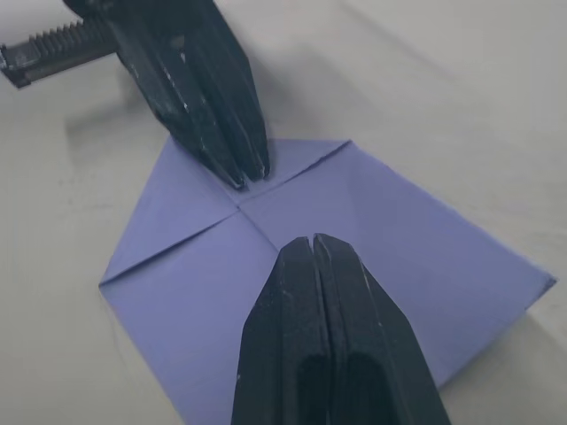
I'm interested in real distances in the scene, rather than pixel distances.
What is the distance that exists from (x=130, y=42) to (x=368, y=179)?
92 millimetres

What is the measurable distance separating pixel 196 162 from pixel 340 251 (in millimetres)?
75

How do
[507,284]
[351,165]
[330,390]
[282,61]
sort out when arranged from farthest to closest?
[282,61] > [351,165] > [507,284] > [330,390]

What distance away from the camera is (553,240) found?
104 mm

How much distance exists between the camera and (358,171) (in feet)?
0.403

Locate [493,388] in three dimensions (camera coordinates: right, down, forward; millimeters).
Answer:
(50, 43, 82)

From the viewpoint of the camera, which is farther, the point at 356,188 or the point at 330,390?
the point at 356,188

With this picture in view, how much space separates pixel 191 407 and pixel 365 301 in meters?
0.053

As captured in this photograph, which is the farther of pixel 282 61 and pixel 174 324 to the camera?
pixel 282 61

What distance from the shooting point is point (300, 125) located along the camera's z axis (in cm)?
14.3

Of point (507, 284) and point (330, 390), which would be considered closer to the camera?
point (330, 390)

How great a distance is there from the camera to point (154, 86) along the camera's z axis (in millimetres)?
113

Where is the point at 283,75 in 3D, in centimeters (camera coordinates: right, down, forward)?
(-0.1, -6.3, 16.4)

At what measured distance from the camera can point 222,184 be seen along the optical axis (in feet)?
0.400

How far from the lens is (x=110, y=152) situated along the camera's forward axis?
0.140 meters

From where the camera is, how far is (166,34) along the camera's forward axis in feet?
0.383

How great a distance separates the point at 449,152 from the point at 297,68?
8.2cm

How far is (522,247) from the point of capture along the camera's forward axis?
0.335ft

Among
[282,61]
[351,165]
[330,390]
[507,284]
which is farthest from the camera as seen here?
[282,61]

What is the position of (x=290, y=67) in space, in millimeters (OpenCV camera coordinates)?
(2, -69, 168)

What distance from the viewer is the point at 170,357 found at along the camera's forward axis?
0.092 m

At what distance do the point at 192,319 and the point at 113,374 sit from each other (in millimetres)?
24

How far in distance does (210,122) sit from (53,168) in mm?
72
